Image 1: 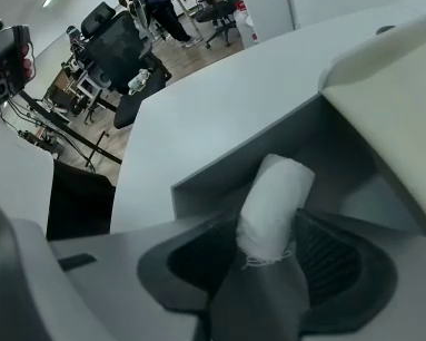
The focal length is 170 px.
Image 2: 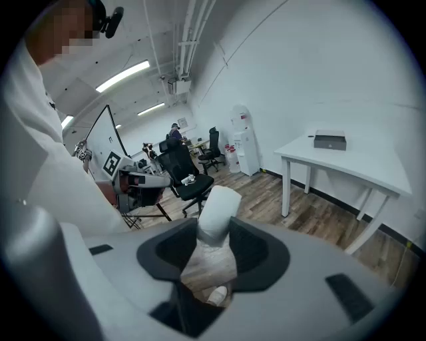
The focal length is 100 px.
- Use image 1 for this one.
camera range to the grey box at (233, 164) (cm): 11.0
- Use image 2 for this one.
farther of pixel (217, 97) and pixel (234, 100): pixel (217, 97)
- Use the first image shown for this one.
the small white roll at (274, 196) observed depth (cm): 9.8
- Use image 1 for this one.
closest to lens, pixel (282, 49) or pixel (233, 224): pixel (233, 224)
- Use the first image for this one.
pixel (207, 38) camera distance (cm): 196.2
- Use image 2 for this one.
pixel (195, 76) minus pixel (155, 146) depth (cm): -181.6
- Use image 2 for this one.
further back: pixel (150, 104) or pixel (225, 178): pixel (150, 104)
